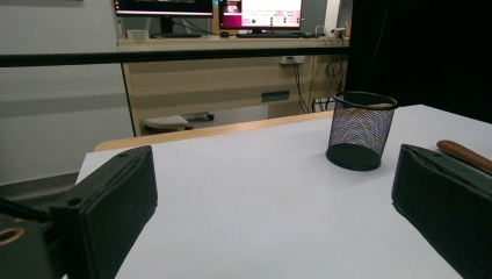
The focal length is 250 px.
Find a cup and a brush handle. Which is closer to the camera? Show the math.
Cup: at (361, 131), depth ~ 34.7 cm
Brush handle: at (463, 154), depth ~ 39.1 cm
Comparison: 34.7 < 39.1
Closer to the camera: cup
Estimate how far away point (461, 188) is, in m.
0.065
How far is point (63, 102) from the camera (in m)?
1.220
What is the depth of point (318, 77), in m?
1.773
